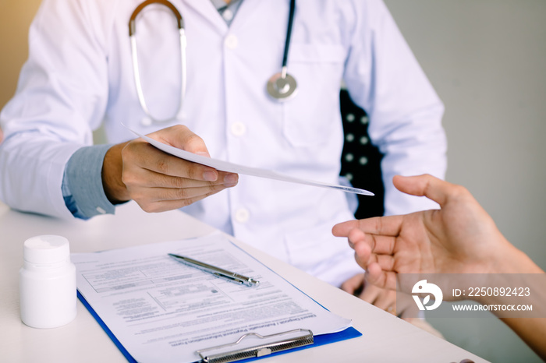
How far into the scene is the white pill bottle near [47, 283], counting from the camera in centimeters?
64.5
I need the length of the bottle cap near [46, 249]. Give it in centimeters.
4.3
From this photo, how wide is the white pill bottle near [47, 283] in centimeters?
5.1
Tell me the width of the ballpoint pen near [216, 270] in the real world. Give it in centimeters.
0.9
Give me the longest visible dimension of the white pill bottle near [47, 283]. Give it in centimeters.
8.5
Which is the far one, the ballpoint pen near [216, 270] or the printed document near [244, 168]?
ballpoint pen
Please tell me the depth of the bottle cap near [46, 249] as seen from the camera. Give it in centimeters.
64.2
